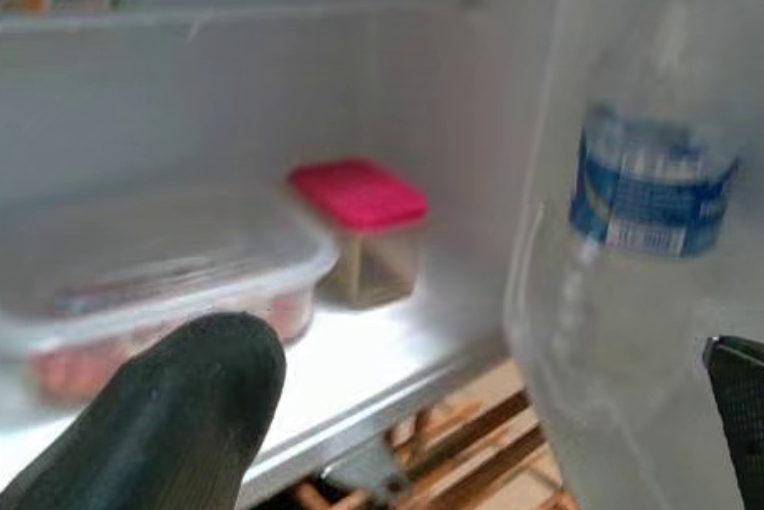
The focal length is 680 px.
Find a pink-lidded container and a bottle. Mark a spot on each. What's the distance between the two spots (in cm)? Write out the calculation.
Pink-lidded container: pixel (372, 210), depth ≈ 43.2 cm
Bottle: pixel (671, 83), depth ≈ 25.1 cm
Difference across the image ≈ 13.0 cm
Depth difference = 43.2 − 25.1 = 18.1 cm
Straight-line distance = √(difference across the image² + depth difference²) = √(13.0² + 18.1²) = 22.3 cm
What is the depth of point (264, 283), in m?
0.381
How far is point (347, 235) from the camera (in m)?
0.428
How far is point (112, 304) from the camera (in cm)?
34.4
